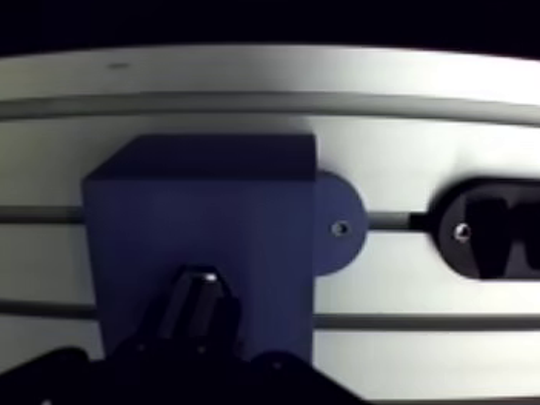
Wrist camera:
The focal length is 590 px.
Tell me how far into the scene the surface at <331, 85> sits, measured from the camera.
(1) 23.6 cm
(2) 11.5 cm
(1)
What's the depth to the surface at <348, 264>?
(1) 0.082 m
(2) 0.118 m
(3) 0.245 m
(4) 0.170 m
(3)
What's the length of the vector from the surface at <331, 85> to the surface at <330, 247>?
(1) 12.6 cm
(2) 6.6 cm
(2)
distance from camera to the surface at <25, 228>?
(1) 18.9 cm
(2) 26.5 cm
(2)
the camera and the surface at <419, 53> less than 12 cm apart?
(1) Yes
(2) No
(2)
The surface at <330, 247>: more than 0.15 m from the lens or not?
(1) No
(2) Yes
(2)
